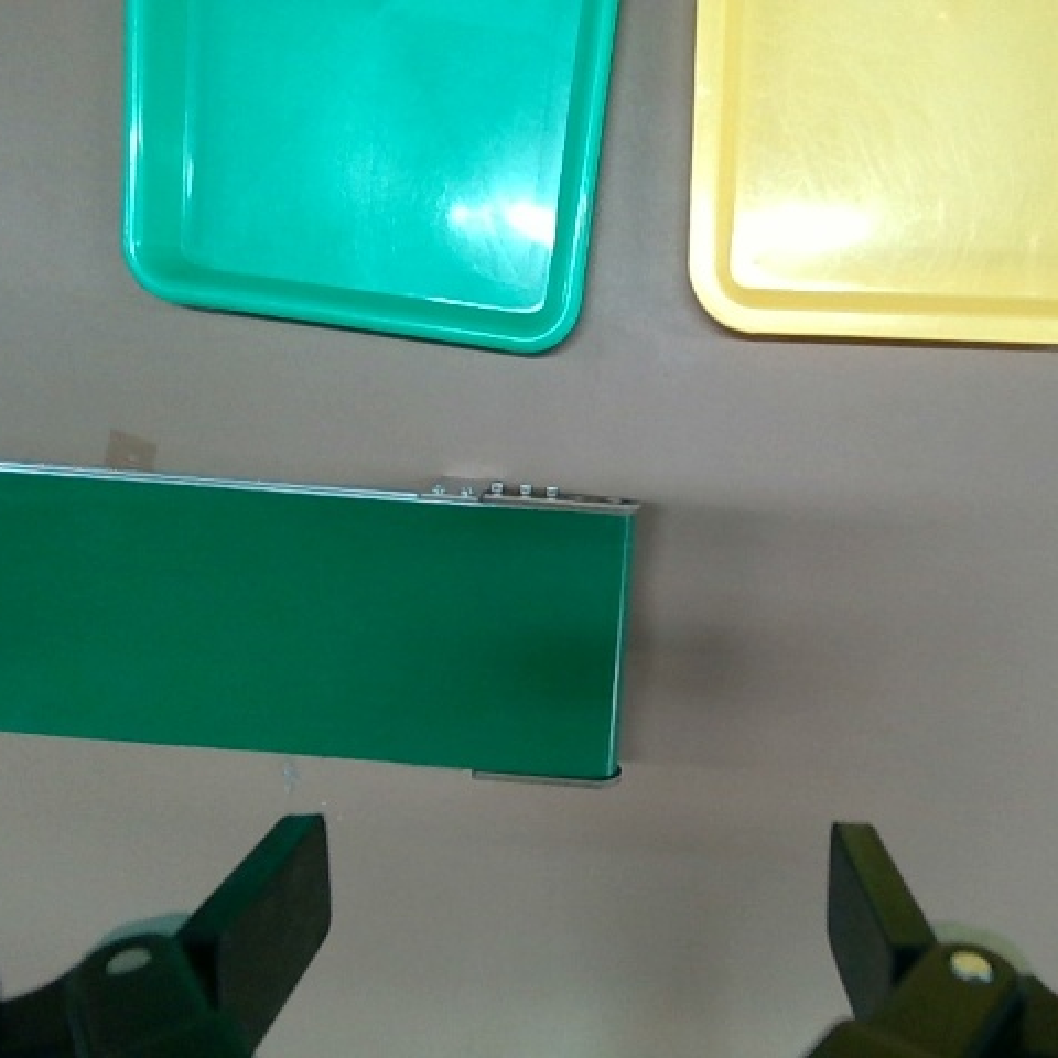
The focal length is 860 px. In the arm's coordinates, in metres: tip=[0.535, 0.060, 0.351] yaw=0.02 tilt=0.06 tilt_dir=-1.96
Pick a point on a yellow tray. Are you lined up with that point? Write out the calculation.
Yellow tray: at (933, 170)
Going straight down, the gripper lands at: (631, 548)
Error right in the image ≈ 0.168 m
Error up in the image ≈ 0.200 m
Image right, in the arm's axes = (cos(yaw), sin(yaw)) = (cos(0.02), sin(0.02)) = (1.000, 0.020)
Image up, in the arm's axes = (-sin(yaw), cos(yaw)) = (-0.020, 1.000)
Move = error right × image right + error up × image up = 0.168 × (1.000, 0.020) + 0.200 × (-0.020, 1.000) = (0.164, 0.203) m
New position = tip + move = (0.535, 0.060) + (0.164, 0.203) = (0.699, 0.263) m
Length of the move = √(0.164² + 0.203²) = 0.261 m
Lined up (within 0.02 m)? 0.261 ≥ 0.02, so no
